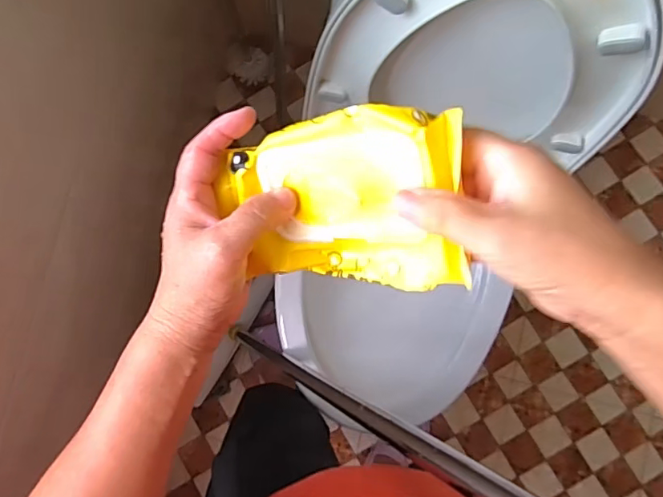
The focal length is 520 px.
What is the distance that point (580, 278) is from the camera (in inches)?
9.38

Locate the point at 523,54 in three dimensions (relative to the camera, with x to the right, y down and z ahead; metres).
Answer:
(0.210, -0.219, 0.597)

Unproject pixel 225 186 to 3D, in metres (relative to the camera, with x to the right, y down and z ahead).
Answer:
(-0.067, -0.039, 0.316)

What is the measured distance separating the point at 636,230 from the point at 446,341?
65.5 cm

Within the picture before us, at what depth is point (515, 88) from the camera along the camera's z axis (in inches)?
24.19

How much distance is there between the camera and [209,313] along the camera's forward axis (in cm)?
29.8

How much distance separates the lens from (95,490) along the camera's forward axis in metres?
0.287

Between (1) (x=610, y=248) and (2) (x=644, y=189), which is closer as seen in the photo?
(1) (x=610, y=248)

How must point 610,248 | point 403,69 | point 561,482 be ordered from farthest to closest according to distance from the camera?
point 561,482, point 403,69, point 610,248

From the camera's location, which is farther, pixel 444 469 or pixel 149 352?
pixel 444 469

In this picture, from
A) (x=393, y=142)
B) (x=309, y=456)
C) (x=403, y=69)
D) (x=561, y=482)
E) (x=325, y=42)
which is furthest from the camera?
(x=561, y=482)

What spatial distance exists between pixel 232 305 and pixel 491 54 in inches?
18.64

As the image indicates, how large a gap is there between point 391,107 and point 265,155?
0.079 metres

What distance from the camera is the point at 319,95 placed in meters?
0.689

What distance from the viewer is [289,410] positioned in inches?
32.31

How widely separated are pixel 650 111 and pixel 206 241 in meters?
1.276

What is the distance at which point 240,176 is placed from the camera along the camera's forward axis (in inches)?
12.09

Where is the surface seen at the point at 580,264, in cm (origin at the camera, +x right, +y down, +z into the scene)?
(10.3, 0.6, 23.6)

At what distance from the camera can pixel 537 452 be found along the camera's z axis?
1.241 meters

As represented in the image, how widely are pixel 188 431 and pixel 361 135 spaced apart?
3.504 feet

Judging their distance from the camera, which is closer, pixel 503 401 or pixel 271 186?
pixel 271 186

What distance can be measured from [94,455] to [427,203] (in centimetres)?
23.3

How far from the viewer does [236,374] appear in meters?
1.203
